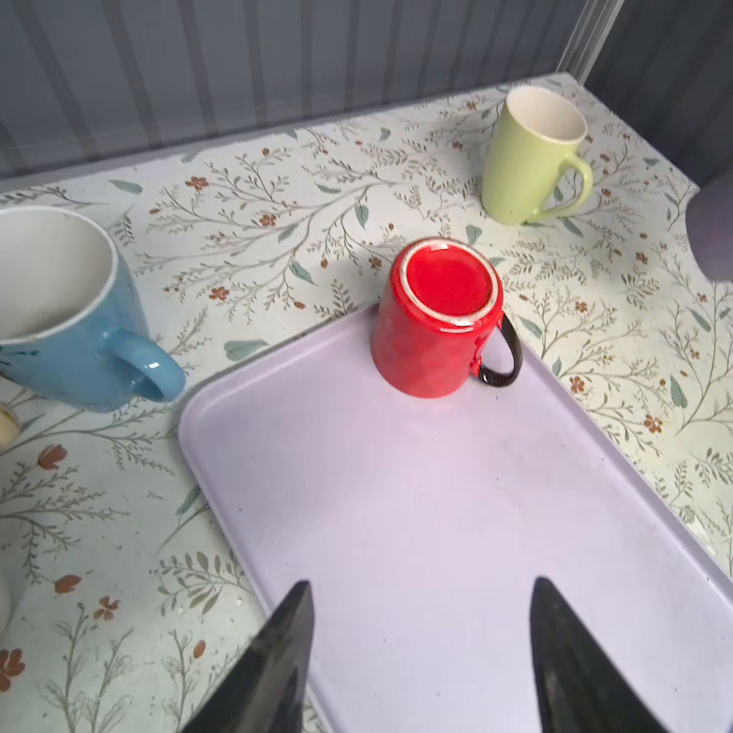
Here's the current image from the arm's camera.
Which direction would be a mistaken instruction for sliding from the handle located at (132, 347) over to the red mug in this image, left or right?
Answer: left
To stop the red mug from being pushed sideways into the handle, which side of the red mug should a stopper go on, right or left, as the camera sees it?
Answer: left
